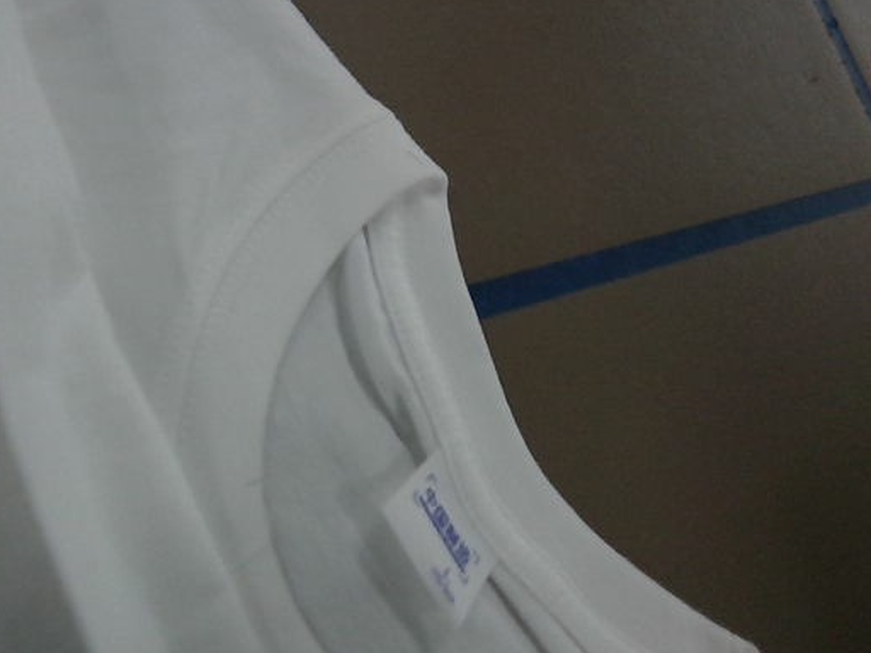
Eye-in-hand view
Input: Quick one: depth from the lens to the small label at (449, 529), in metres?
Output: 0.184 metres
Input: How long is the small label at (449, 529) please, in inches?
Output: 1.3 inches
